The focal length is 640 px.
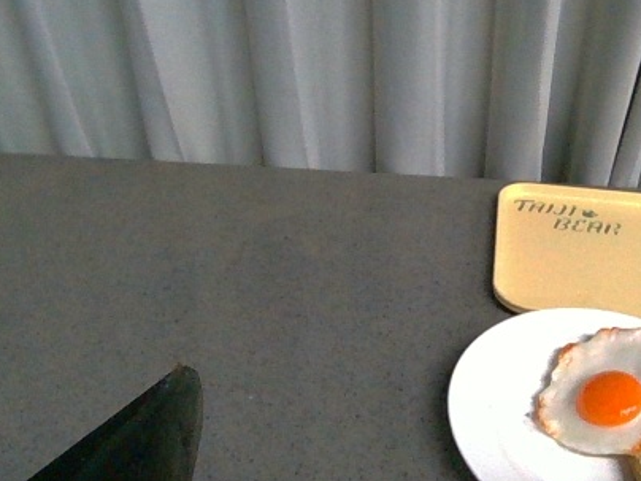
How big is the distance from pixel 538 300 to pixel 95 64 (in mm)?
548

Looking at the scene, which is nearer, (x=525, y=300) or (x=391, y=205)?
(x=525, y=300)

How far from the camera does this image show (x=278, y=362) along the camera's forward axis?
1.523ft

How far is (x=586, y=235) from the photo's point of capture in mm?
591

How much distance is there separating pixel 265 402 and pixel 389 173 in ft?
1.233

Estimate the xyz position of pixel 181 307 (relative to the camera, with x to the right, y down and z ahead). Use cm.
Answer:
(-11.2, 5.5, 53.2)

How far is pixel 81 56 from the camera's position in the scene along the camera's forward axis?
0.736 meters

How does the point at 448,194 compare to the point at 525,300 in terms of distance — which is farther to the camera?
the point at 448,194

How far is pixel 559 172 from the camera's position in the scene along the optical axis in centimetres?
72.5

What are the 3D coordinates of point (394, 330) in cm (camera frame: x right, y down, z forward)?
(5.8, 7.0, 48.6)

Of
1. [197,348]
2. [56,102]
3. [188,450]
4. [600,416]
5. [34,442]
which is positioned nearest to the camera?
[188,450]

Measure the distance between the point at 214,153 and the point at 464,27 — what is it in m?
0.326

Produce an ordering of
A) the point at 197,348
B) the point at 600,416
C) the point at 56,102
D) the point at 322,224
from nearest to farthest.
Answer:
the point at 600,416 → the point at 197,348 → the point at 322,224 → the point at 56,102

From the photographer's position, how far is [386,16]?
632 mm

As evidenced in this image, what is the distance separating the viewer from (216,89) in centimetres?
73.7

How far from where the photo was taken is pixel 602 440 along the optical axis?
0.358 meters

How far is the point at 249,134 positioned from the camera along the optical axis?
75.9cm

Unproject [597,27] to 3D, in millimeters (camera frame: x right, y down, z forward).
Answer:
(280, -216, 616)

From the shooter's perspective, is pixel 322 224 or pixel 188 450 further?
pixel 322 224

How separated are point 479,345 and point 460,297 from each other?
0.102m

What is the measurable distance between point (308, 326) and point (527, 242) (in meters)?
0.234

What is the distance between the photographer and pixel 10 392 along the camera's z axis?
1.503 feet

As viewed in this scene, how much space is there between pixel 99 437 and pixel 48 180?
2.422ft
